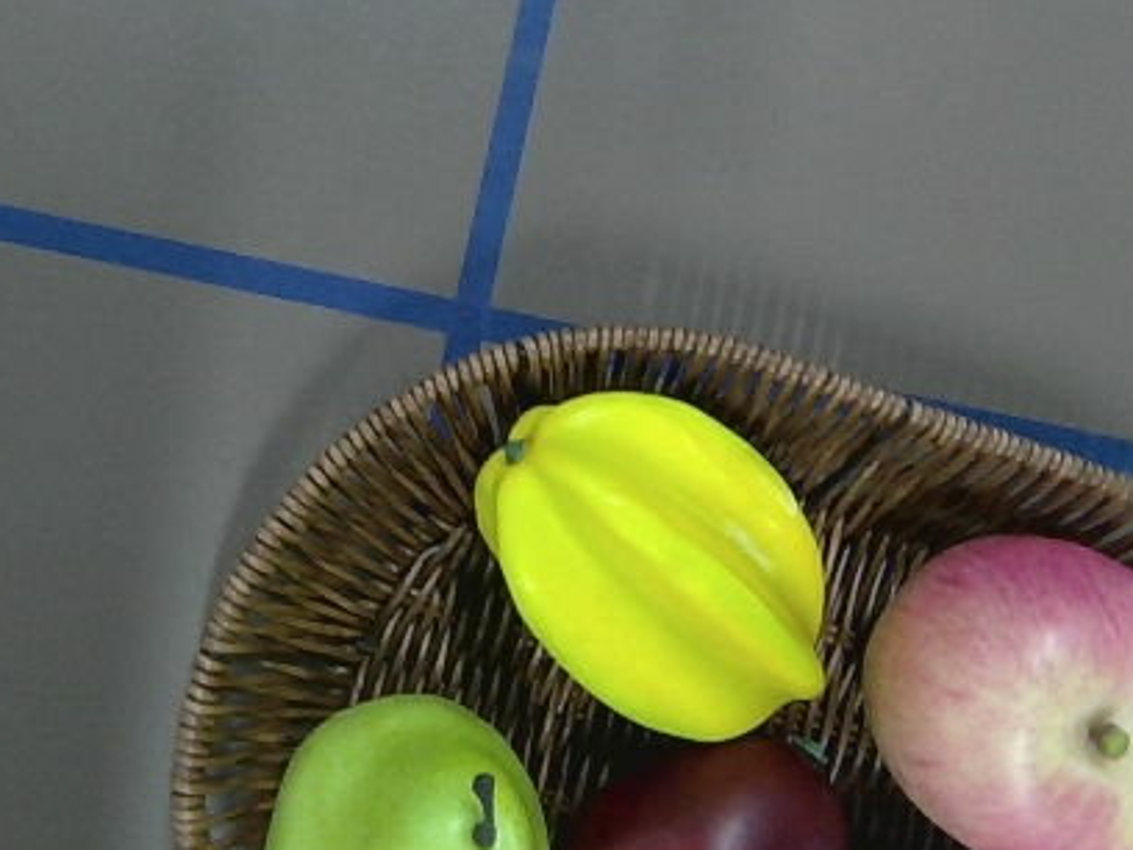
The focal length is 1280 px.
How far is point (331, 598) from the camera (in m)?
0.341
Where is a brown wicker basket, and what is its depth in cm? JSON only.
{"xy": [362, 595], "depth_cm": 35.0}
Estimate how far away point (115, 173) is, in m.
0.361
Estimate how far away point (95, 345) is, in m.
0.359
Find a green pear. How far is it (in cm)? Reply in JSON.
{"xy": [409, 837], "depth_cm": 27.7}
